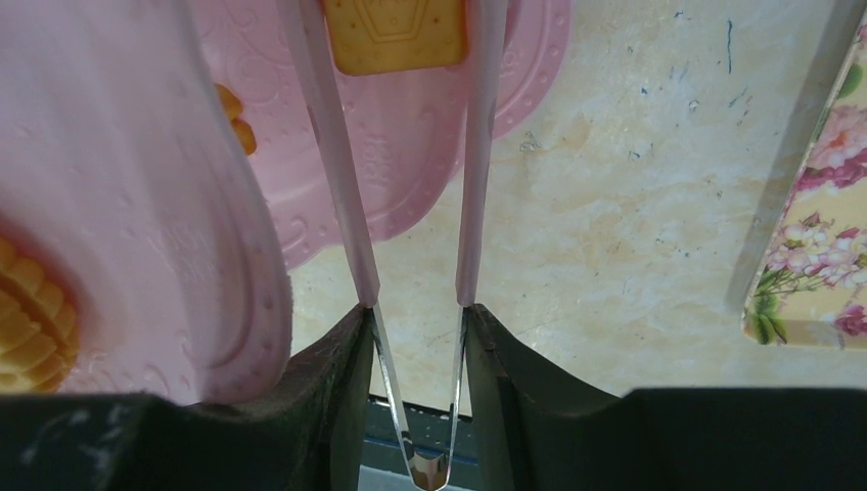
[request] which direction should the gripper slide sideways so it gets closer to the floral tray located at (808, 299)?
[A] right
[B] left
[reply] [A]
[request] Which side of the image would the yellow snack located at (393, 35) move toward on its way to the floral tray located at (808, 299), the left or the right?
[A] left
[B] right
[reply] [B]
[request] To drag the floral tray located at (808, 299) across to the yellow snack, does it go up or down in the image?
[A] down
[B] up
[reply] [B]
[request] Would the fingertips overshoot the yellow snack if the gripper advanced 10 cm?
[A] Yes
[B] No
[reply] [A]
